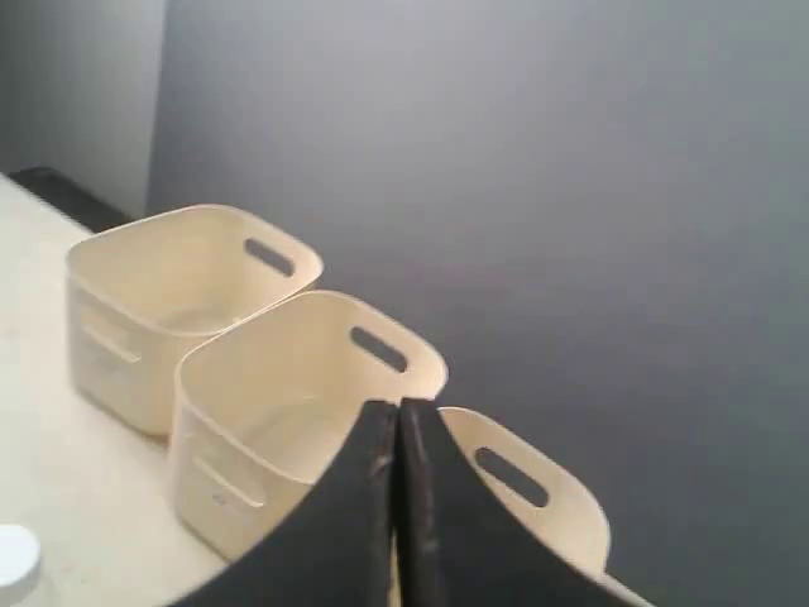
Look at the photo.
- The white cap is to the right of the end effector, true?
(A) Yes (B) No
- B
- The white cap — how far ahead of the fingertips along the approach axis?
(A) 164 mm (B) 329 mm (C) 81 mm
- A
